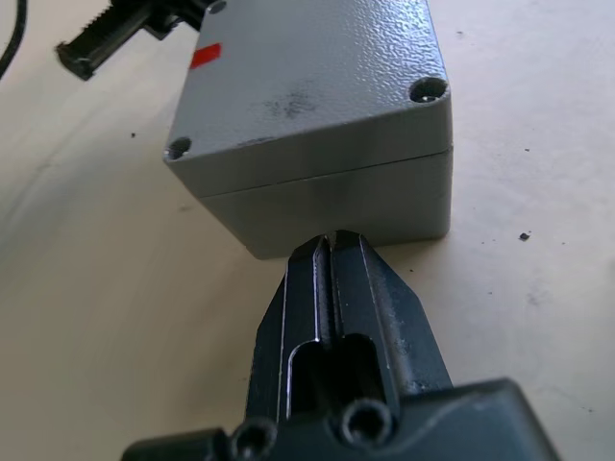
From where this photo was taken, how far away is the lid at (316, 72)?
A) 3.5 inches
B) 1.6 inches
A
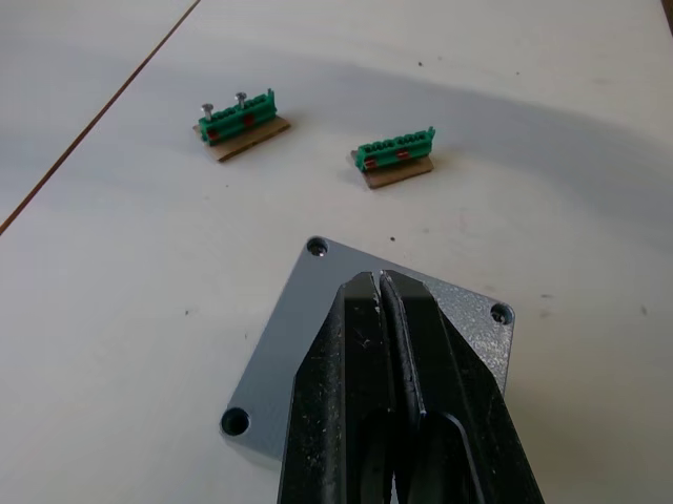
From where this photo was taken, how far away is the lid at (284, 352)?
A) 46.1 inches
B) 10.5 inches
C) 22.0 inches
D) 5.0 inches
D
